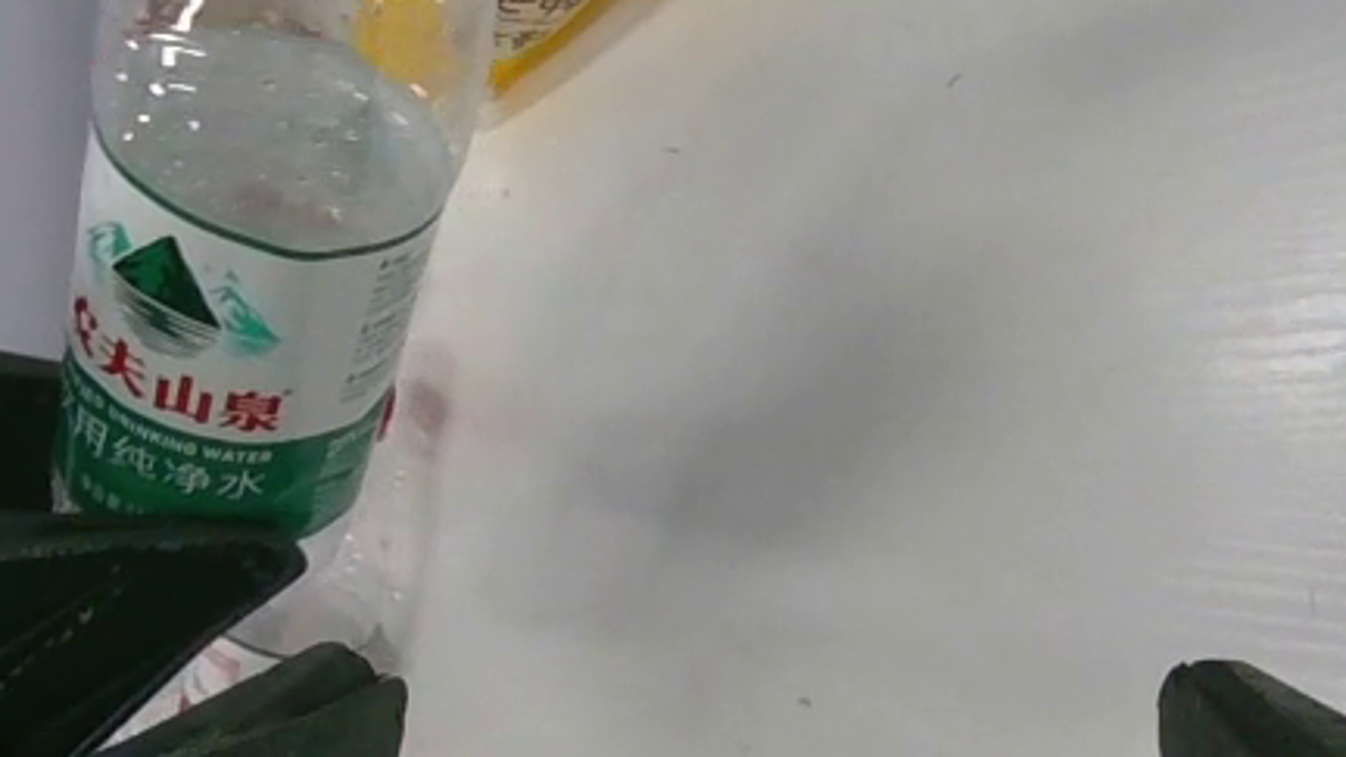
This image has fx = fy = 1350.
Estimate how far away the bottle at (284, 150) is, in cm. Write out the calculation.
Physical size ≈ 6.1 cm
Edges: (96, 131), (456, 168)
Size in pixels = √((456 − 96)² + (168 − 131)²) = 362 px
Depth = focal length × physical size ÷ size in pixels = 1350 × 6.1 ÷ 362 = 22.7 cm
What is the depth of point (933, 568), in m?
0.332
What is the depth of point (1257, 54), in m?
0.273
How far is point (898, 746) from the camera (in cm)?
33.9
